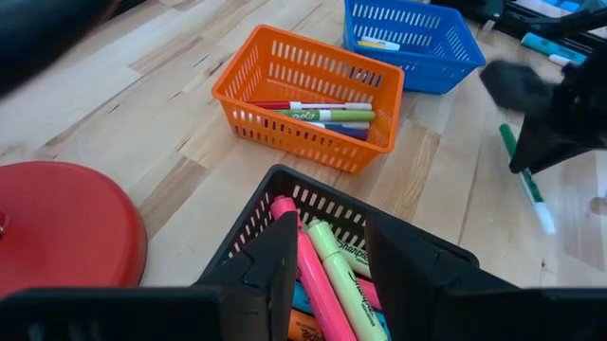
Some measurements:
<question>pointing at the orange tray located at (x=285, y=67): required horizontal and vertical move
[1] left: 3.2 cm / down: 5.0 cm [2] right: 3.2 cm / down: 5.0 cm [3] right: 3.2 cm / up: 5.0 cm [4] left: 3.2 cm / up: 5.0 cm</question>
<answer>[4]</answer>
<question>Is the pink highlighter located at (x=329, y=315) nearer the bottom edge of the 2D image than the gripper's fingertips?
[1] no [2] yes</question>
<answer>[2]</answer>
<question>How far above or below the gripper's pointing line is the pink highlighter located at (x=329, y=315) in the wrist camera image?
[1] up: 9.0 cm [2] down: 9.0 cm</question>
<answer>[2]</answer>
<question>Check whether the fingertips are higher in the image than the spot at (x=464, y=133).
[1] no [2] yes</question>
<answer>[1]</answer>
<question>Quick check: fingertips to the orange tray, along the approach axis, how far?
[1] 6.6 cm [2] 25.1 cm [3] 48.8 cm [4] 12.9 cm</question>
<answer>[2]</answer>
